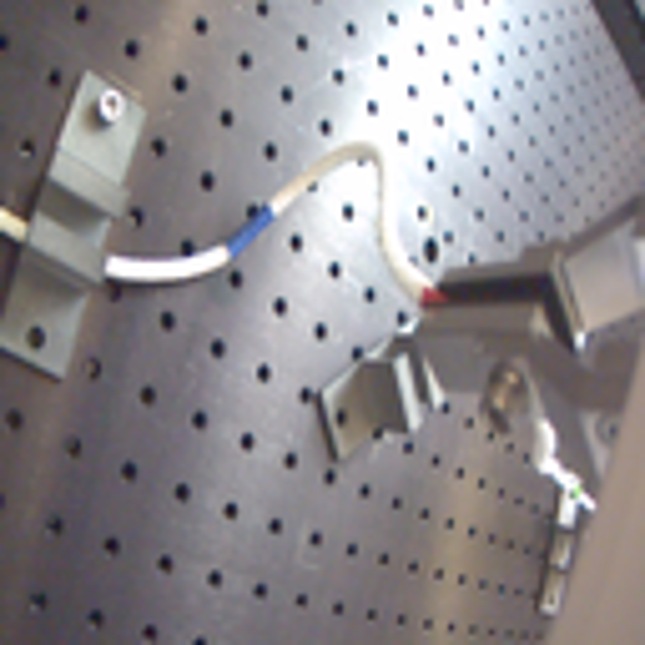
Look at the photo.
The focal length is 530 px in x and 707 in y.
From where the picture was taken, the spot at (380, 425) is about 27.6 centimeters away.
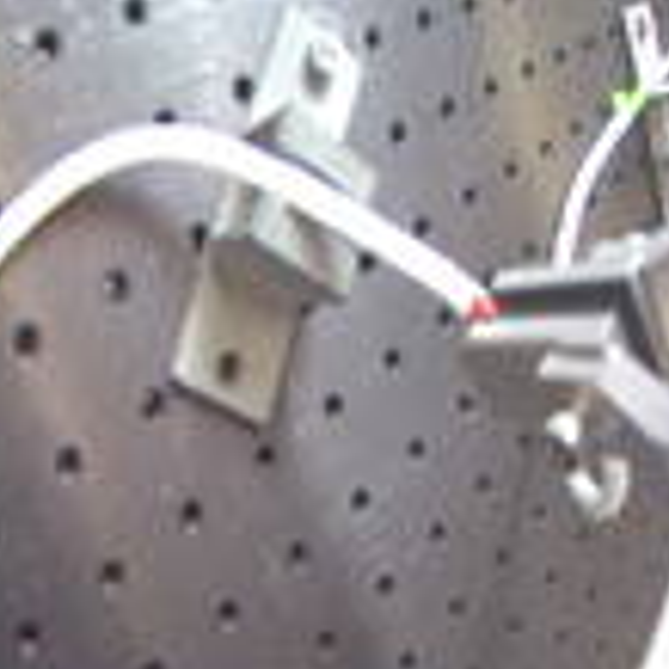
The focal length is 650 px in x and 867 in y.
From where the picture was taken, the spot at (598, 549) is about 27.4 centimeters away.
